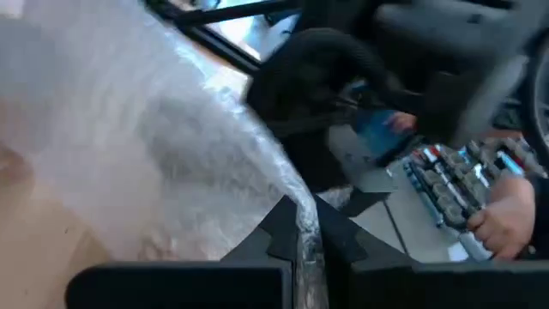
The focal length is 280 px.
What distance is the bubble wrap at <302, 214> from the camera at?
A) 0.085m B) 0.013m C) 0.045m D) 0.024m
A
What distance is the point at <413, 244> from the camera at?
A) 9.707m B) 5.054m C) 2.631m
C
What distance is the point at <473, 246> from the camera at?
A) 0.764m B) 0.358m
A
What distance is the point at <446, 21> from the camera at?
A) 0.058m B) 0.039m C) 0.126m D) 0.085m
C
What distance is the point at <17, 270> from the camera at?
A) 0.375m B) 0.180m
B
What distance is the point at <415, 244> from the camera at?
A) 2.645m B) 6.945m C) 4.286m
A
